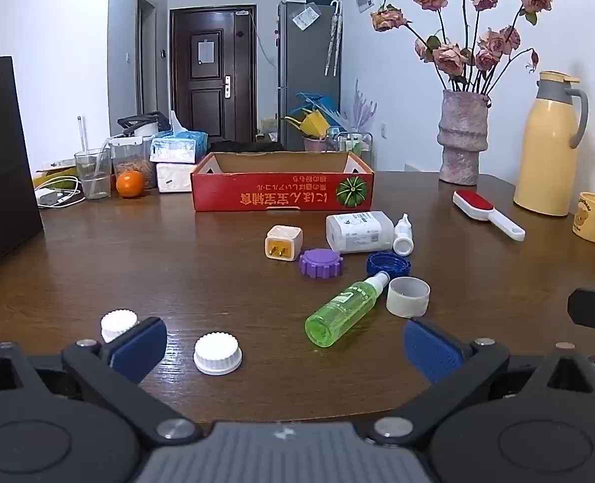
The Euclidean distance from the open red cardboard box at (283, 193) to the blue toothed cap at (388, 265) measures 27.7 cm.
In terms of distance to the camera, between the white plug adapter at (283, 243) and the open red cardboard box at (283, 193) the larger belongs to the open red cardboard box.
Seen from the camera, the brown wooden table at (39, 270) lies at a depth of 43.6 cm.
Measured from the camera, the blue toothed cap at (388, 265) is 44.6 cm away.
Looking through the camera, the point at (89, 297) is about 38.8 cm away.
